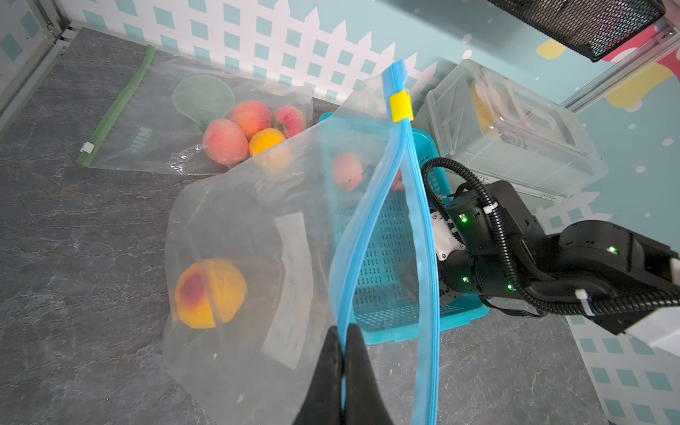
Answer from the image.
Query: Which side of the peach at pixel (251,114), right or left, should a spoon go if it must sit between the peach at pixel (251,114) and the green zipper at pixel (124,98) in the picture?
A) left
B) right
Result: A
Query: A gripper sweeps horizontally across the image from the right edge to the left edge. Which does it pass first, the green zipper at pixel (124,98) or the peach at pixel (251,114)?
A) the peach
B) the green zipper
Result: A
